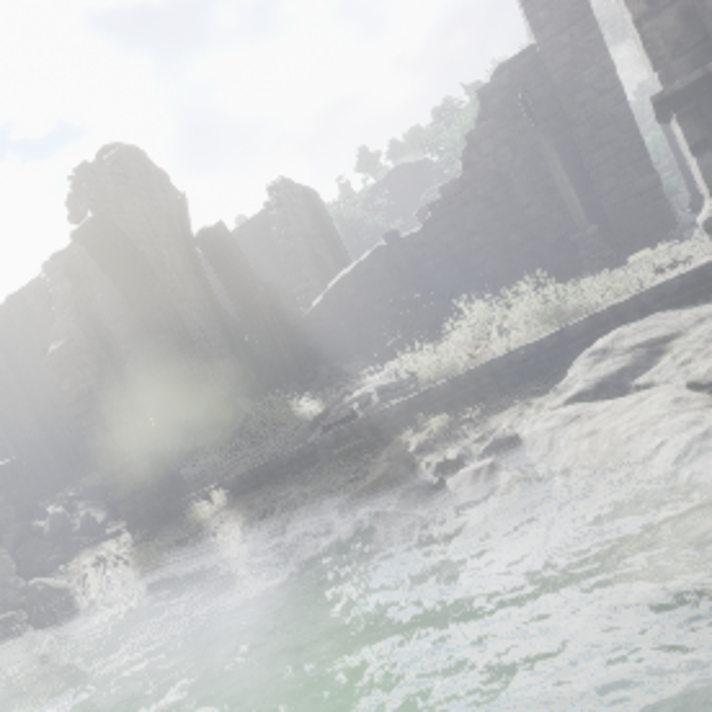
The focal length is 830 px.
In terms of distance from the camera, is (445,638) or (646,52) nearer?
(445,638)

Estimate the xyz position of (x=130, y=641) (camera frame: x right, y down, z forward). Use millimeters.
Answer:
(-3209, 4081, 11032)

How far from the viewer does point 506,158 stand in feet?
78.6

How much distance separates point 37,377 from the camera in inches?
1097

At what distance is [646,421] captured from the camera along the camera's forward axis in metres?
8.67

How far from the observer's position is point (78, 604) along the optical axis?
1302cm

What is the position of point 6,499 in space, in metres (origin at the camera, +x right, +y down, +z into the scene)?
(-7.68, 3.09, 16.91)

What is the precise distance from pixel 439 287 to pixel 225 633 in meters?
16.2

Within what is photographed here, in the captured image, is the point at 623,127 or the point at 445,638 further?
the point at 623,127

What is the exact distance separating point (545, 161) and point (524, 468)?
15166 mm

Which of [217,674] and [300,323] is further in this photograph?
[300,323]

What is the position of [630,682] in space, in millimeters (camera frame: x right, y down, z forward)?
(1854, 2276, 5888)

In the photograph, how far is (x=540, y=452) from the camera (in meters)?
9.98

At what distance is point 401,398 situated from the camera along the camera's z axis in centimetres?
1404

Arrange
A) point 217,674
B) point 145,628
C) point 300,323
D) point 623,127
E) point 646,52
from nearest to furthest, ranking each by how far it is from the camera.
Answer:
point 217,674
point 145,628
point 646,52
point 623,127
point 300,323

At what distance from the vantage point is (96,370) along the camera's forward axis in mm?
15315

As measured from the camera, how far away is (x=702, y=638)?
5.77 metres

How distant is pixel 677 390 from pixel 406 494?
2943 millimetres

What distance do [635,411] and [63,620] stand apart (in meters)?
9.07

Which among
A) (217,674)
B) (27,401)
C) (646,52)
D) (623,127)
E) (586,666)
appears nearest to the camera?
(586,666)

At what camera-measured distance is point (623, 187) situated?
23262 mm

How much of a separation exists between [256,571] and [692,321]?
6084 mm

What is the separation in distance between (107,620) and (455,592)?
20.8 ft
